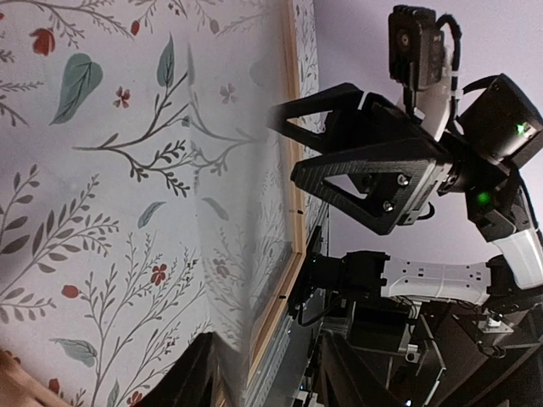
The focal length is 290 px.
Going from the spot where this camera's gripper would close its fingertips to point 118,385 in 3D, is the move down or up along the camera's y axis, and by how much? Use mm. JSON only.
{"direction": "down", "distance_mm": 55}

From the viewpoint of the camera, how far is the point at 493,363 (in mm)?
2377

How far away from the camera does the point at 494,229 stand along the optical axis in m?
0.223

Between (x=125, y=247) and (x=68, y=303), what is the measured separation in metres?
0.043

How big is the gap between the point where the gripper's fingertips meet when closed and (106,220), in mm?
92

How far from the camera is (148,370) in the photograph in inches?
5.99

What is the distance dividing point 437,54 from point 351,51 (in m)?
0.393

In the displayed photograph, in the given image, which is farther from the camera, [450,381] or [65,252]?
[450,381]

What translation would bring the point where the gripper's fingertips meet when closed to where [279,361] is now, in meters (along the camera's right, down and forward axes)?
(0.018, 0.228, 0.352)

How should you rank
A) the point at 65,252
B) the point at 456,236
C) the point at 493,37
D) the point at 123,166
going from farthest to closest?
the point at 456,236, the point at 493,37, the point at 123,166, the point at 65,252

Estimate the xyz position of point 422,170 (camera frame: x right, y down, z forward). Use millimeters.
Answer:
(89, -17, 151)

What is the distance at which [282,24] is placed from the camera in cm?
26.5

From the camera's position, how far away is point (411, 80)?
0.513 feet

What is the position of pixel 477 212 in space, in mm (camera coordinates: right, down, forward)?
(199, 12, 227)

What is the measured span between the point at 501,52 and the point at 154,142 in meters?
0.588

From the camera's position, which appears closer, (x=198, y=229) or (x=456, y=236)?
(x=198, y=229)

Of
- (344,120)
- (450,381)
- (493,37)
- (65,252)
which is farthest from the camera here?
(450,381)

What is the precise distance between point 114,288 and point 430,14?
0.233 m

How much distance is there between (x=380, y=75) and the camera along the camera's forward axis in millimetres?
487

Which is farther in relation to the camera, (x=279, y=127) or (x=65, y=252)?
(x=279, y=127)

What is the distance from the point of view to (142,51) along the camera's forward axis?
126mm

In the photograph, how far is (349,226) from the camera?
2.345 ft

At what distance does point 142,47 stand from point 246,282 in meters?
0.226

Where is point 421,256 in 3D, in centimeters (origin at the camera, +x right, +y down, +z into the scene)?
(39.8, 14.9, 67.7)

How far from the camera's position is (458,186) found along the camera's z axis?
0.223m

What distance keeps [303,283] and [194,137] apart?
0.381 metres

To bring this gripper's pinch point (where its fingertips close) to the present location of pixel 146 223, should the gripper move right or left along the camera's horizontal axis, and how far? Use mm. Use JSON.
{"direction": "left", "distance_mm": 67}
